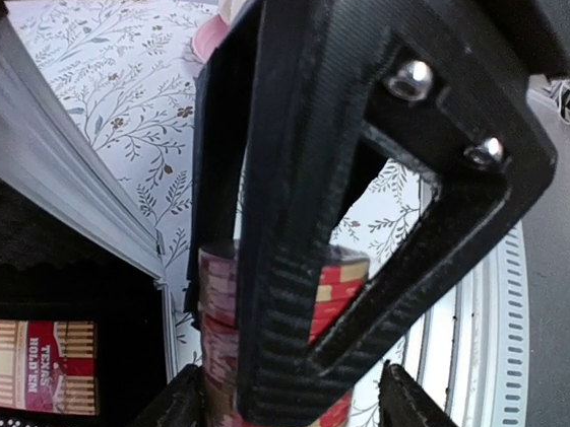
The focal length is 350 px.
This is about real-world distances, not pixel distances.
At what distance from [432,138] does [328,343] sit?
4.1cm

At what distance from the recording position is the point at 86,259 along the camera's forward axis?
0.204 m

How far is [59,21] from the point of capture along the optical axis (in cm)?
45.1

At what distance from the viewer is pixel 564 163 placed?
1.263 ft

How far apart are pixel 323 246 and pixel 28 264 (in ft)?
0.764

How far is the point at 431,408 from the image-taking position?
66 mm

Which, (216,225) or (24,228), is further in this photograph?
(24,228)

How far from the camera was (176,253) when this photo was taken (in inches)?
10.47

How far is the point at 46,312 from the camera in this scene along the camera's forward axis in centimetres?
19.7

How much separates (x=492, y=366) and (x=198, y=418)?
0.258m

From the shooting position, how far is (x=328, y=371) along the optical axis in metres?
0.057

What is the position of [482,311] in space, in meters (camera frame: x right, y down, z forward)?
(0.172, 0.087, 0.261)

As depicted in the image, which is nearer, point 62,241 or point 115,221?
point 115,221

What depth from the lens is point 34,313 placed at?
0.196 m

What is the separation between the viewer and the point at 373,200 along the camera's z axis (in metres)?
0.314

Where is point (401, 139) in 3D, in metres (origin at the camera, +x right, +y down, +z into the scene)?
(0.020, -0.013, 0.057)

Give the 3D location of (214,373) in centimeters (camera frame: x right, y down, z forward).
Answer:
(-1.6, 3.6, 7.1)

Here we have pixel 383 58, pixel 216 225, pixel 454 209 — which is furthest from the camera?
pixel 216 225

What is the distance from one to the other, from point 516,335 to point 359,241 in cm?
17.3

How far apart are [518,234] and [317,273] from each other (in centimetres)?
35.5

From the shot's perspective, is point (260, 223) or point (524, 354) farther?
point (524, 354)

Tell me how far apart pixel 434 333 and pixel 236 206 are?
0.741ft

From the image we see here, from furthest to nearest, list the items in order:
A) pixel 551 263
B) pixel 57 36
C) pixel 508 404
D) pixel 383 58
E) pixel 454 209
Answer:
pixel 57 36
pixel 551 263
pixel 508 404
pixel 454 209
pixel 383 58
